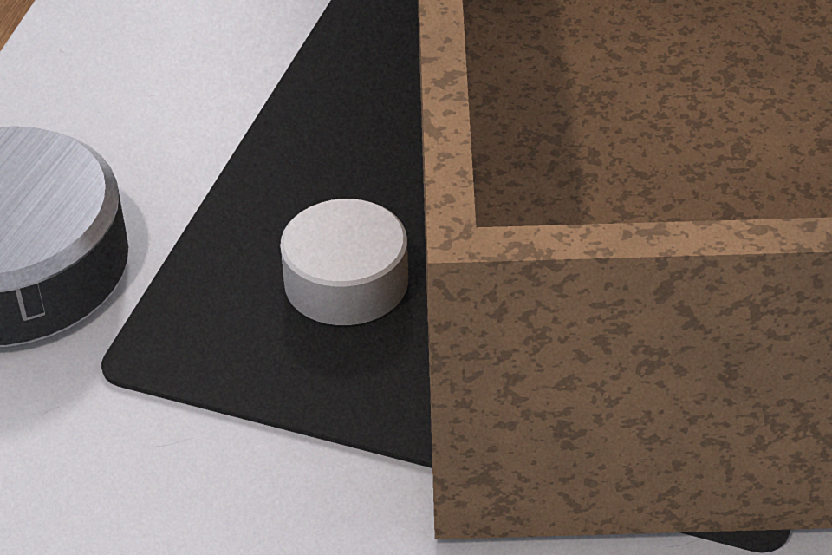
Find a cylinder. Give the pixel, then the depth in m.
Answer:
[345,261], 0.628 m

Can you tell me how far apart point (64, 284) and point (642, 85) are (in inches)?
9.58

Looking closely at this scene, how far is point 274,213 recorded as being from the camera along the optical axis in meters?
0.678

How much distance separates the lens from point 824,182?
0.679m

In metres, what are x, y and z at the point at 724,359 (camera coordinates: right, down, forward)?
(0.087, 0.023, 0.514)

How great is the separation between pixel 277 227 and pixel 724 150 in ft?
0.561

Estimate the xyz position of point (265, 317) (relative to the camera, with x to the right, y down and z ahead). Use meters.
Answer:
(-0.052, 0.014, 0.640)

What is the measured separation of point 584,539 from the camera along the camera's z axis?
1.876 ft

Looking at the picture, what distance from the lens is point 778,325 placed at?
0.505 metres

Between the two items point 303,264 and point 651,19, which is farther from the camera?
point 651,19

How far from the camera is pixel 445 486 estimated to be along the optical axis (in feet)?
1.811

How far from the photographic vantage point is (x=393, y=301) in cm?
63.7

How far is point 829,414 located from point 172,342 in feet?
0.748

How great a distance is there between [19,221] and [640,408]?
0.761 ft

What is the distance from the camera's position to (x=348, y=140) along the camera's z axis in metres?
0.706

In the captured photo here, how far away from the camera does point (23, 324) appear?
0.625 metres

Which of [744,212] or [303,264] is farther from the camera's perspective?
[744,212]

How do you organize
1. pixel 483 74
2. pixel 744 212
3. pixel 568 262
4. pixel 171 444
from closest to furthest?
pixel 568 262
pixel 171 444
pixel 744 212
pixel 483 74
